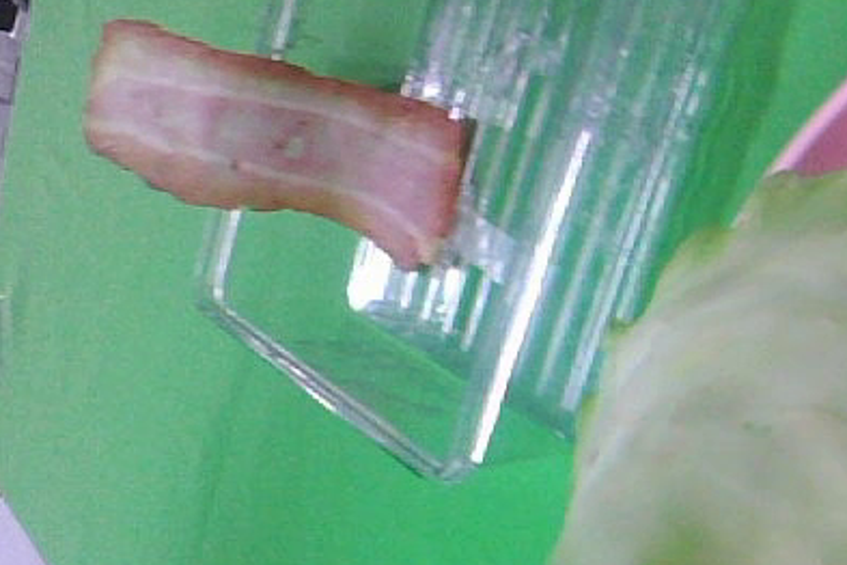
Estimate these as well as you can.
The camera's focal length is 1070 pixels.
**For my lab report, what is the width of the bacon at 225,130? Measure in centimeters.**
~4.3cm

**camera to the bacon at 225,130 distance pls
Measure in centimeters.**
~30.7cm

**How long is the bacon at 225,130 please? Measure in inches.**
~4.3in

